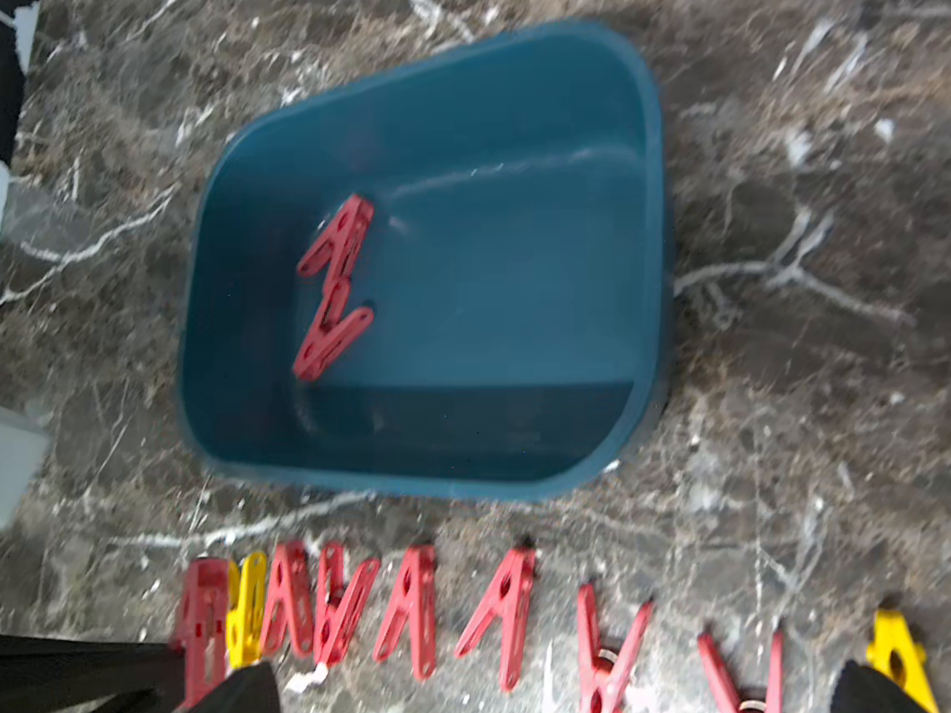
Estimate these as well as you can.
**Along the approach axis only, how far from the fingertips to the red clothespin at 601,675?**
Along where the gripper points, the separation between its tips and the red clothespin at 601,675 is 9 centimeters.

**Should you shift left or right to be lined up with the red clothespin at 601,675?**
With the gripper as reference, the red clothespin at 601,675 sits to the right.

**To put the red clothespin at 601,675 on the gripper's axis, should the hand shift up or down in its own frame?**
In the end effector's frame, pointing straight at the red clothespin at 601,675 requires the gripper to move down.

